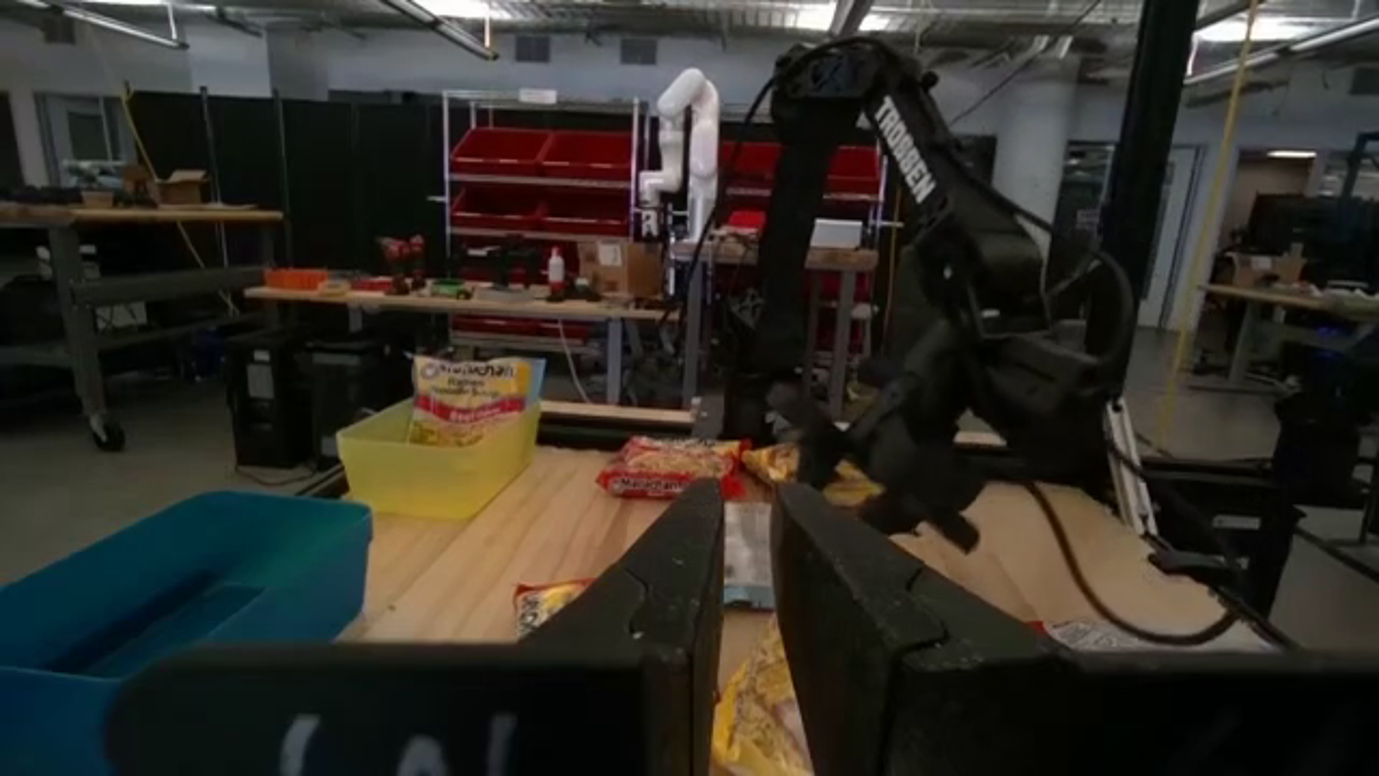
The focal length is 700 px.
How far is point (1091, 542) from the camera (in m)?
0.623
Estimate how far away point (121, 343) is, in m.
3.281
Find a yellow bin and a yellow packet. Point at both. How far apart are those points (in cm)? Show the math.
Yellow bin: at (423, 481), depth ≈ 60.1 cm
Yellow packet: at (477, 395), depth ≈ 65.2 cm
Gap across the image ≈ 8.1 cm
Depth gap = 65.2 − 60.1 = 5.1 cm
Distance = √(gap across the image² + depth gap²) = √(8.1² + 5.1²) = 9.6 cm
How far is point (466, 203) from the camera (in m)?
4.397
